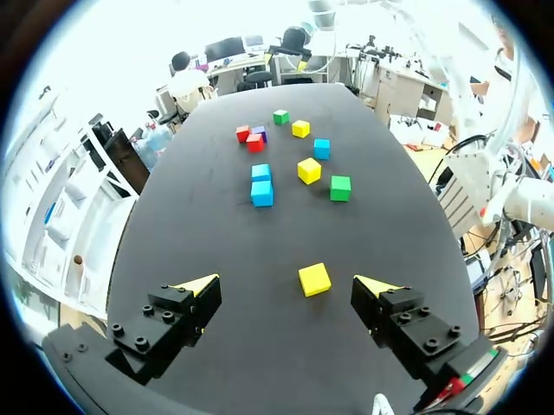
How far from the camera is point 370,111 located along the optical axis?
1.629 feet

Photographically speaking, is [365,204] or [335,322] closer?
[335,322]

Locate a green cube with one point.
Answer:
(339, 188)

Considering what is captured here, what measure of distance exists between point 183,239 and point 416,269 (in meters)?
0.380

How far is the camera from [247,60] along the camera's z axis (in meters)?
1.788

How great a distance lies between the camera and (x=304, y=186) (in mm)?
320

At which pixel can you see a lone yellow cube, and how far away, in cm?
[315, 279], 19.8 cm

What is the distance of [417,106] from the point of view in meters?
1.413

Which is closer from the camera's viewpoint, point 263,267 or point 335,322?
point 335,322

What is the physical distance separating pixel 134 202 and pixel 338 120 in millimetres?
1860

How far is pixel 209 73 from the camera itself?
1.739m

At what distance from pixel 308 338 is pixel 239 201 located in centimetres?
24.3

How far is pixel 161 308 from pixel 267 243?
0.203 meters

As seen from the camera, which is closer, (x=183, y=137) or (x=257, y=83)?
(x=183, y=137)

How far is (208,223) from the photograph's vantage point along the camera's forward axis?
0.955ft

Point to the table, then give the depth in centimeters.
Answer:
[208, 251], 26.1 centimeters

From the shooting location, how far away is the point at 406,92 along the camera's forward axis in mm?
1304

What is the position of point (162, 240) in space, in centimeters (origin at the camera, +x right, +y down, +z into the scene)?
(-22.6, 5.4, 27.6)

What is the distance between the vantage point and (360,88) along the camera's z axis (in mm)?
2031

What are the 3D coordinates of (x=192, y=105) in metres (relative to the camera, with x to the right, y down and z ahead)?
(-1.054, -1.198, 1.619)
